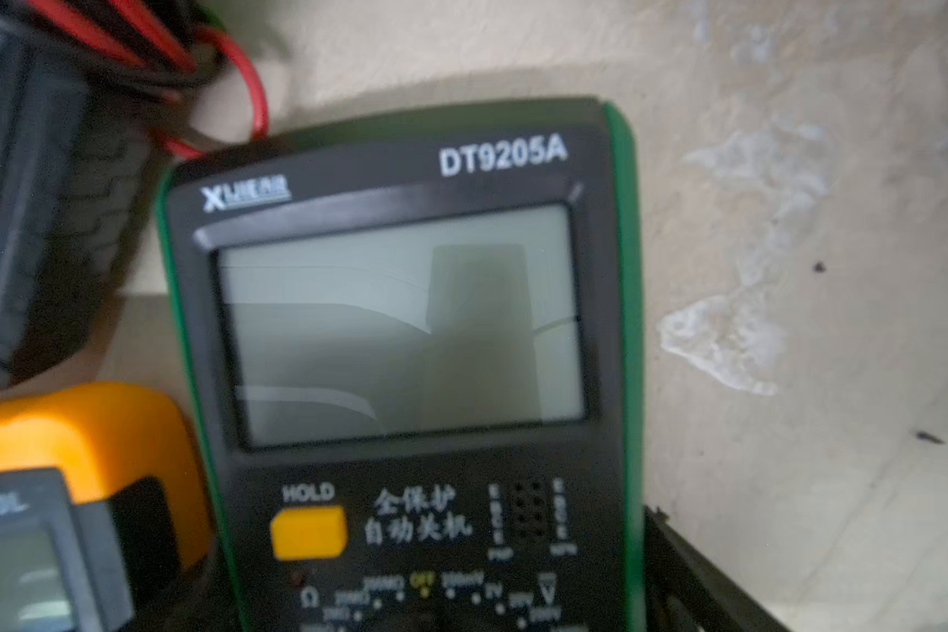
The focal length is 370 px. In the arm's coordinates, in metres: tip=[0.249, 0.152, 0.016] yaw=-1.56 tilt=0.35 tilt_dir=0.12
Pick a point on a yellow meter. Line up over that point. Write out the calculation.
Yellow meter: pixel (42, 434)
Going straight down, the gripper lands at: (454, 540)
Error right in the picture ≈ -0.077 m
Error up in the picture ≈ 0.034 m
Picture right, in the arm's axes = (cos(yaw), sin(yaw)) = (cos(-1.56), sin(-1.56)) = (0.011, -1.000)
Picture up, in the arm's axes = (-sin(yaw), cos(yaw)) = (1.000, 0.011)
Move = error right · picture right + error up · picture up = -0.077 · (0.011, -1.000) + 0.034 · (1.000, 0.011) = (0.033, 0.077) m
Goal = tip + move = (0.249, 0.152) + (0.033, 0.077) = (0.282, 0.229) m
Distance to move = √(0.033² + 0.077²) = 0.084 m
Lined up to begin with (within 0.02 m)? 0.084 ≥ 0.02, so no
